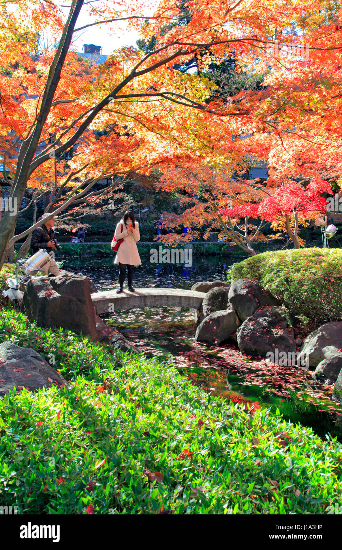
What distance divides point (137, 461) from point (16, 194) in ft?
13.3

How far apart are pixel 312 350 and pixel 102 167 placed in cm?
707

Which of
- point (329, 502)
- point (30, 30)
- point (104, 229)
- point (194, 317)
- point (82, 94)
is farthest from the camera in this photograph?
point (104, 229)

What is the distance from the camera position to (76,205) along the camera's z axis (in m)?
25.5

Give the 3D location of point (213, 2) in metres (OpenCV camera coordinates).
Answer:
(0.63, -4.08, 5.41)

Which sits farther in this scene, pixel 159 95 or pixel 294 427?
pixel 159 95

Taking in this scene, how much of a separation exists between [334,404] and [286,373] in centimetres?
122

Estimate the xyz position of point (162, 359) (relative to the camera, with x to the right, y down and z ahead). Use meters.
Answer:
(-0.17, 1.65, 7.10)

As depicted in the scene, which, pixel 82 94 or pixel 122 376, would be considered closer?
pixel 122 376

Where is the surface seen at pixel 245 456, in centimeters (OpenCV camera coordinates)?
(50, 122, 243)

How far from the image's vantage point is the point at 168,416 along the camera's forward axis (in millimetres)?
3004

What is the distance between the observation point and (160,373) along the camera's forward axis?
4.51 metres

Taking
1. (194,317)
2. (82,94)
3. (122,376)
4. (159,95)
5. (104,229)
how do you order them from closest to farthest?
1. (122,376)
2. (159,95)
3. (82,94)
4. (194,317)
5. (104,229)

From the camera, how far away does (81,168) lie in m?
10.3

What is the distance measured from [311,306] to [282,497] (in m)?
5.69

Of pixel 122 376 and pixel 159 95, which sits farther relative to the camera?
pixel 159 95

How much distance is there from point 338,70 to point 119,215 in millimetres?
26677

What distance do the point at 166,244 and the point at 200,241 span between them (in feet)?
41.0

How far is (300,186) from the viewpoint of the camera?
10.6 m

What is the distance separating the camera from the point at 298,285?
24.0 ft

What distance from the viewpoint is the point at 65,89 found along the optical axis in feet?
28.5

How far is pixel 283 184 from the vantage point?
13242mm

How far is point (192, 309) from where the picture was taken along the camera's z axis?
39.9 feet
